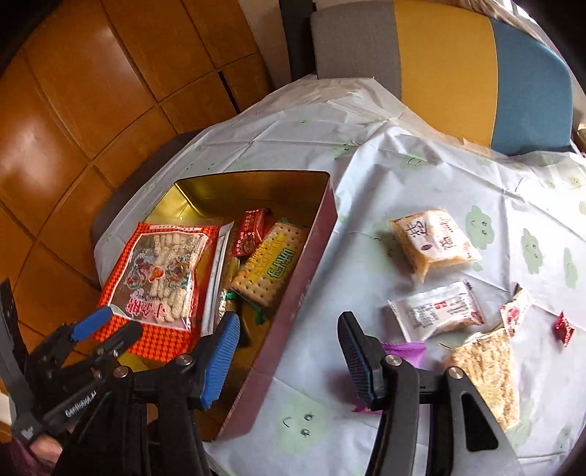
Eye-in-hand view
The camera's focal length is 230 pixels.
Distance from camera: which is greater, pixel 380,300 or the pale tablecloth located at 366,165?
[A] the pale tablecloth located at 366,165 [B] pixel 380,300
A
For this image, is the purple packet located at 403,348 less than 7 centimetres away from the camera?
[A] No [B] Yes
A
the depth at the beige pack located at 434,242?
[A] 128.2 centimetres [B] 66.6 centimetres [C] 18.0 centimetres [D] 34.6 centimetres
C
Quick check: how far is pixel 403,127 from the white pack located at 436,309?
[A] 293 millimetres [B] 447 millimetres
B
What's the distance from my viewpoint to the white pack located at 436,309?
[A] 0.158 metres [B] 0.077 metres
A
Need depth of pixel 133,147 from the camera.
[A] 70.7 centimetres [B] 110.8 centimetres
A
